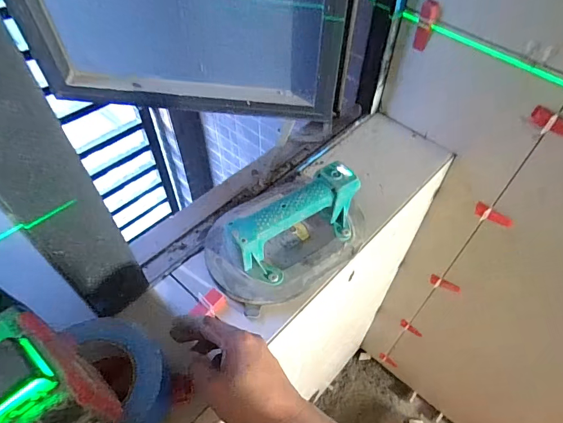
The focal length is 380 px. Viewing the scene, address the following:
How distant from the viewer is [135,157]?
1346 millimetres

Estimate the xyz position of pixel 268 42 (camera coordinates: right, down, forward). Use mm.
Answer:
(-18, -285, 666)

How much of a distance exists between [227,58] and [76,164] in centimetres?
44.3

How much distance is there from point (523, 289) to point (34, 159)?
1.124 metres

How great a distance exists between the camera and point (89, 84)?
2.411 ft

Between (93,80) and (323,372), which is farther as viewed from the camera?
(323,372)

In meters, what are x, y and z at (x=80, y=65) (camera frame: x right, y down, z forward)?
(-0.348, -0.252, 0.711)

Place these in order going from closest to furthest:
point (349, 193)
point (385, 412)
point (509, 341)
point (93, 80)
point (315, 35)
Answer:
point (349, 193), point (315, 35), point (93, 80), point (509, 341), point (385, 412)

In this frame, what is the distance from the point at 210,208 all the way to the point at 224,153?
714mm

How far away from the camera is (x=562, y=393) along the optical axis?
99.8cm

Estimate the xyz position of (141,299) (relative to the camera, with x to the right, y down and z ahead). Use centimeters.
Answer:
(-17.3, 11.2, 48.2)

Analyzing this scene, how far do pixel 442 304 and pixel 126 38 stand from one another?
3.703 feet

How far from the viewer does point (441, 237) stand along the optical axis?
2.728 feet

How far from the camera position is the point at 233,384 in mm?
325

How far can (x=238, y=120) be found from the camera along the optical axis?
3.762 ft

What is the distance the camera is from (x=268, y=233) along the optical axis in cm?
46.5

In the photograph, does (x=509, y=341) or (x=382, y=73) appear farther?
(x=509, y=341)

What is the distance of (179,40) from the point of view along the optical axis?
2.256 ft

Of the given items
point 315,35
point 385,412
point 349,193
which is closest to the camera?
point 349,193

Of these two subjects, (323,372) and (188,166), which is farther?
(188,166)

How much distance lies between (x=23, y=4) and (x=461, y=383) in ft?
5.041

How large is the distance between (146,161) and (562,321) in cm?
138.3

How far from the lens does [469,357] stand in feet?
4.018
